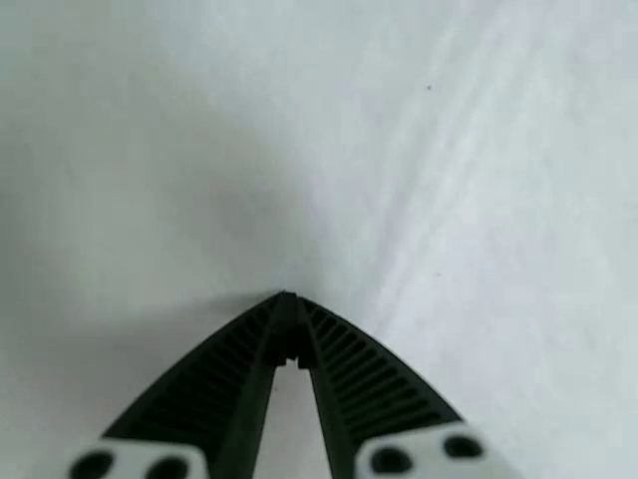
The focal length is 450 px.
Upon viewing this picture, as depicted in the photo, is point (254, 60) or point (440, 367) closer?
point (254, 60)

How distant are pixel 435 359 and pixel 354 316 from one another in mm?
26

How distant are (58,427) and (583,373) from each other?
0.520 ft

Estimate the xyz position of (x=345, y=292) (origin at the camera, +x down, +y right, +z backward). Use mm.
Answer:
(15, 7, -123)

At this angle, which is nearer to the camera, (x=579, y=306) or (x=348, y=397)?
(x=348, y=397)

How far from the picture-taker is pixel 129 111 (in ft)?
0.368

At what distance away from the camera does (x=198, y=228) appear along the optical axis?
12.0 cm

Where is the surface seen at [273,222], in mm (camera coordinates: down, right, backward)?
(-5, -12, -118)

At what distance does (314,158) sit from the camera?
0.112 meters

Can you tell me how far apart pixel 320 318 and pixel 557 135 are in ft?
0.237

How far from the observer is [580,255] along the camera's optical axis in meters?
0.115

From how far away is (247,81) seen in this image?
108 millimetres

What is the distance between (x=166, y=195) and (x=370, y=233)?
0.054m

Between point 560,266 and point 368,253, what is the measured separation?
4.9cm

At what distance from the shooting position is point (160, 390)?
0.090 metres

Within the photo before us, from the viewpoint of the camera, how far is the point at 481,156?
0.109m

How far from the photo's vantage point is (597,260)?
0.377 feet

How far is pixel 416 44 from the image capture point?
103 mm

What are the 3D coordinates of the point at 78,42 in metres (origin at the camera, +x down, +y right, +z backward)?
(-0.047, -0.058, -0.108)

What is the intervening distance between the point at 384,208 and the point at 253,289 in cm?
4.2
